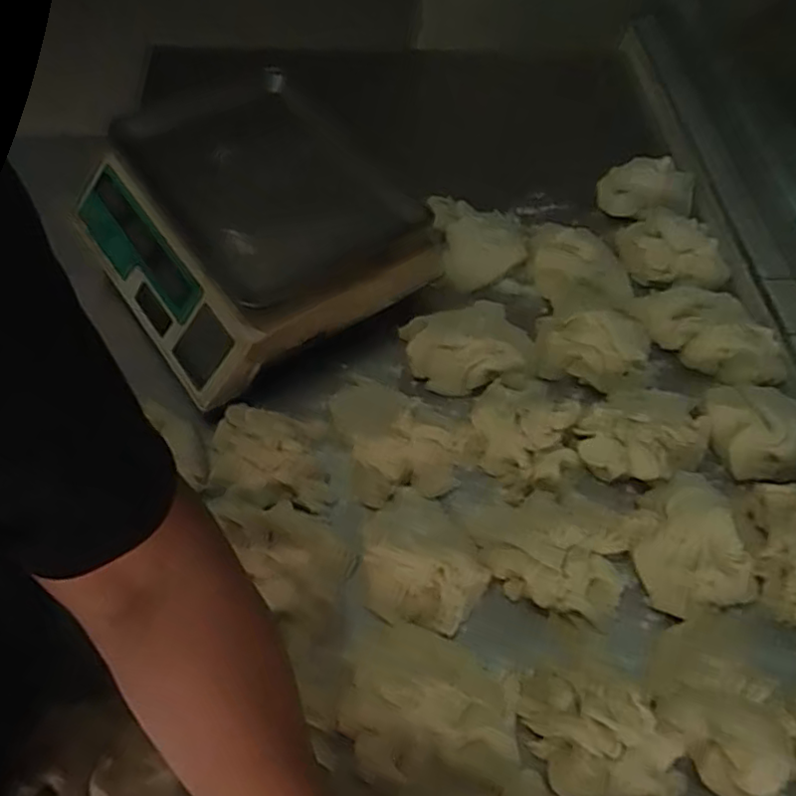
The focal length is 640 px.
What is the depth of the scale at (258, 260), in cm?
74.2
